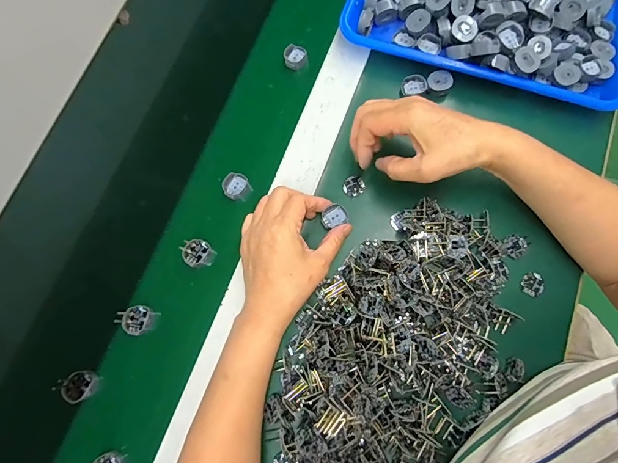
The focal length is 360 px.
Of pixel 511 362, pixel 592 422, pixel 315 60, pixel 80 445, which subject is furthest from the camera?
pixel 315 60

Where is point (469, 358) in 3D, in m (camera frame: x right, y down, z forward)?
(0.160, 0.126, 0.344)

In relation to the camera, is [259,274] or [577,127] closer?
[259,274]

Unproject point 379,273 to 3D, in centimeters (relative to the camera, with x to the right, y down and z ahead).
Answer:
(6.8, 4.0, 33.8)

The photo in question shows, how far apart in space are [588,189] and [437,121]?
0.151 m

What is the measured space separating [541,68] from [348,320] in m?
0.353

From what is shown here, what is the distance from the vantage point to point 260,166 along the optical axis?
43.7 cm

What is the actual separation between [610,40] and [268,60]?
40.9 centimetres

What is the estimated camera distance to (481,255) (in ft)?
1.190

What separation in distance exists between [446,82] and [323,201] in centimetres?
19.9

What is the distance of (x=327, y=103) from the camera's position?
1.393ft

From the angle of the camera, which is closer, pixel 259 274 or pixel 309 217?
pixel 259 274

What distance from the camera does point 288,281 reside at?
1.076 feet

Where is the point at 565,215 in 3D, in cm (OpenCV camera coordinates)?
(24.1, -1.5, 31.6)

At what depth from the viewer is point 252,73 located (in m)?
0.460

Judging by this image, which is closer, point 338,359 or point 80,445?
point 338,359

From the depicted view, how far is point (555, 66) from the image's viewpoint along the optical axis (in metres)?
0.380

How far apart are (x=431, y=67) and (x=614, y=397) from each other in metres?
0.362

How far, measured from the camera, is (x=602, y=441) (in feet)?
0.801

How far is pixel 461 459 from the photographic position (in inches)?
11.51

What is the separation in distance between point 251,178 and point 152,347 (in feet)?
0.756

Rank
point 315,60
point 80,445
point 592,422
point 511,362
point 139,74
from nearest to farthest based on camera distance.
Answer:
point 592,422 < point 511,362 < point 80,445 < point 315,60 < point 139,74

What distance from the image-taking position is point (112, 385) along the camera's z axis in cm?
40.9
